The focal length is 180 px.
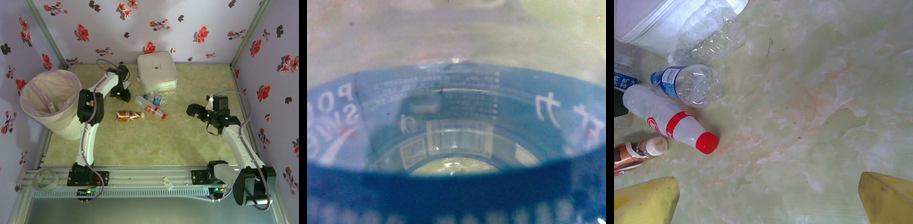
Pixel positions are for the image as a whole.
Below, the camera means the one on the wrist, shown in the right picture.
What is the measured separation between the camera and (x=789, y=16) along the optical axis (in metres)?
0.25

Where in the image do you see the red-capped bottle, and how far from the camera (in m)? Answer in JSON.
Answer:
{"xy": [670, 122], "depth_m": 0.275}

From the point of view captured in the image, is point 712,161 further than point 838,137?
Yes

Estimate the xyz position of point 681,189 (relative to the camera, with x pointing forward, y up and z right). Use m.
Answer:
(0.304, -0.131, -0.141)

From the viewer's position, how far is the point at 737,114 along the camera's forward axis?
27.1cm

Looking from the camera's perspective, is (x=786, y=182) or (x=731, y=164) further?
(x=731, y=164)

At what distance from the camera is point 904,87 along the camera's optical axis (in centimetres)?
17.8

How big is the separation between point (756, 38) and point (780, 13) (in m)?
0.05

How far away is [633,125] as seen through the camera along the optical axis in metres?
0.41

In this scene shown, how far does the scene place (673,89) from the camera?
10.49 inches

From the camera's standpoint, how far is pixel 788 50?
0.806ft

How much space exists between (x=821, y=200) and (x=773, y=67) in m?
0.18

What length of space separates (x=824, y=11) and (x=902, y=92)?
13.5 cm

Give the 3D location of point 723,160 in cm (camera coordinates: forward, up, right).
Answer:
(27.1, -7.2, -6.1)

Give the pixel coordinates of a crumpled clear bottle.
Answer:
[710,35]

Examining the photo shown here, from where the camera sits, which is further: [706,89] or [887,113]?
[706,89]

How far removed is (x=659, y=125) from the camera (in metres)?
0.28

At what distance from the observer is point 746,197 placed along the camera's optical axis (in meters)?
0.24

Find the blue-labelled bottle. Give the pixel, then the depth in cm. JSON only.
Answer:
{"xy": [691, 83], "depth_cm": 25.5}

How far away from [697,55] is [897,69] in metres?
0.28
